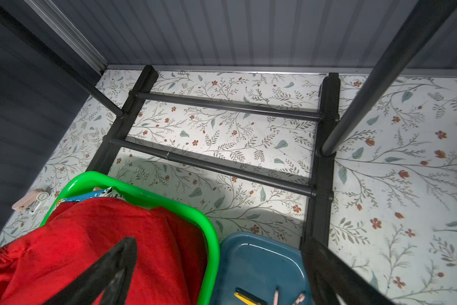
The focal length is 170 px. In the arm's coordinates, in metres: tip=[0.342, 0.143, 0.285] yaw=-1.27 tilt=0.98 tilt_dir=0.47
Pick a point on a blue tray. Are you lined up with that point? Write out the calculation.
Blue tray: at (260, 264)
Spot straight below the gripper: (254, 248)
Offset right in the image ≈ 0.009 m
Offset up in the image ≈ -0.023 m
Image right, in the arm's axes = (cos(yaw), sin(yaw)) = (cos(-1.27), sin(-1.27)) = (0.296, -0.955)
Image up, in the arm's axes = (-sin(yaw), cos(yaw)) = (0.955, 0.296)
Move = offset right * image right + offset up * image up = 0.009 * (0.296, -0.955) + (-0.023) * (0.955, 0.296) = (-0.019, -0.015) m
Target = tip + move = (0.342, 0.143) + (-0.019, -0.015) = (0.323, 0.128) m
Length of the move = sqrt((-0.019)^2 + (-0.015)^2) = 0.024 m
Lined up (within 0.02 m)? 0.024 >= 0.02, so no
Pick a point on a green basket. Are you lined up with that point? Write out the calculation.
Green basket: at (87, 180)
Spot straight below the gripper: (254, 248)
Offset right in the image ≈ -0.349 m
Offset up in the image ≈ 0.119 m
Image right, in the arm's axes = (cos(yaw), sin(yaw)) = (cos(-1.27), sin(-1.27)) = (0.296, -0.955)
Image up, in the arm's axes = (-sin(yaw), cos(yaw)) = (0.955, 0.296)
Move = offset right * image right + offset up * image up = -0.349 * (0.296, -0.955) + 0.119 * (0.955, 0.296) = (0.010, 0.369) m
Target = tip + move = (0.342, 0.143) + (0.010, 0.369) = (0.352, 0.512) m
Length of the move = sqrt(0.010^2 + 0.369^2) = 0.369 m
Lined up (within 0.02 m)? 0.369 >= 0.02, so no
